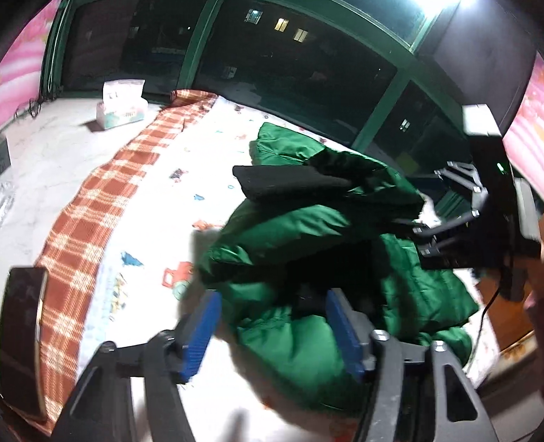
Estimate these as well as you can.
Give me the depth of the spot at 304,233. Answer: From the lens, the spot at 304,233 is about 17.2 cm away.
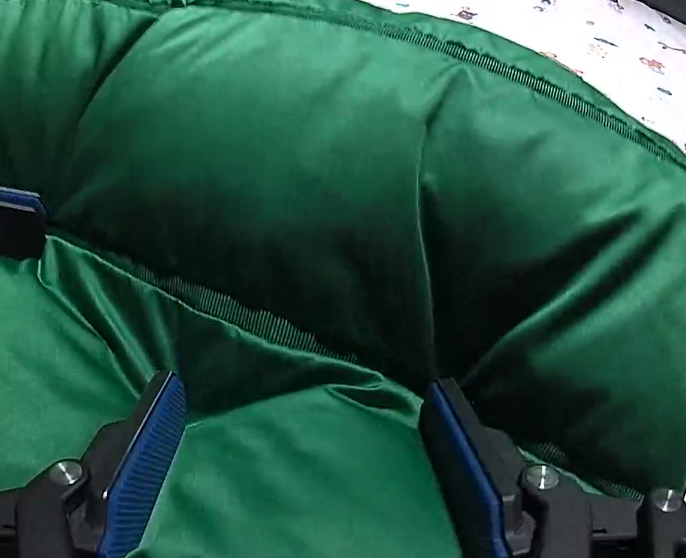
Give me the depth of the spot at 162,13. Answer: From the lens, the spot at 162,13 is about 14.6 cm away.
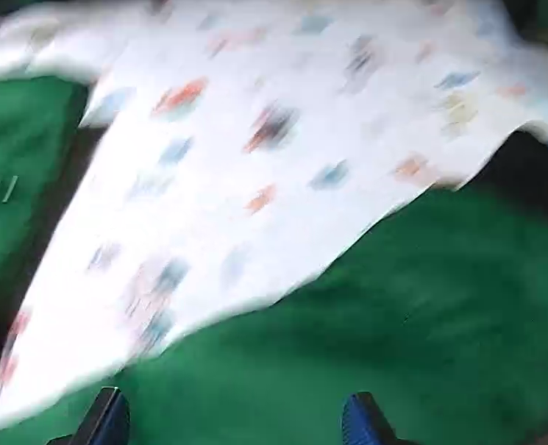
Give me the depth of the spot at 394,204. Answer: From the lens, the spot at 394,204 is about 25.3 cm away.
